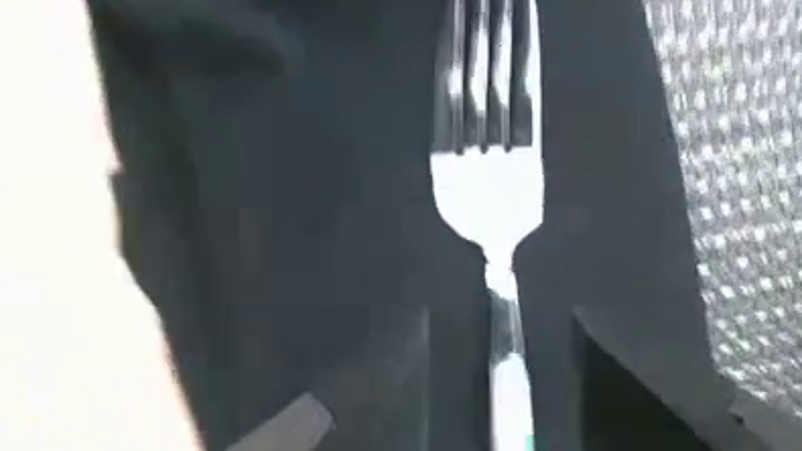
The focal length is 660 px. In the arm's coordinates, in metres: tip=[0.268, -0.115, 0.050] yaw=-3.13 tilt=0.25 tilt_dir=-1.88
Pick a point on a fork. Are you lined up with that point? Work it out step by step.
Fork: at (492, 198)
Going straight down, the gripper lands at: (464, 275)
Error right in the image ≈ 0.007 m
Error up in the image ≈ 0.019 m
Image right, in the arm's axes = (cos(yaw), sin(yaw)) = (cos(-3.13), sin(-3.13)) = (-1.000, -0.012)
Image up, in the arm's axes = (-sin(yaw), cos(yaw)) = (0.012, -1.000)
Move = error right × image right + error up × image up = 0.007 × (-1.000, -0.012) + 0.019 × (0.012, -1.000) = (-0.007, -0.019) m
Target = tip + move = (0.268, -0.115) + (-0.007, -0.019) = (0.261, -0.134) m
Length of the move = √((-0.007)² + (-0.019)²) = 0.02025 m
Lined up (within 0.02 m)? 0.02025 ≥ 0.02, so no
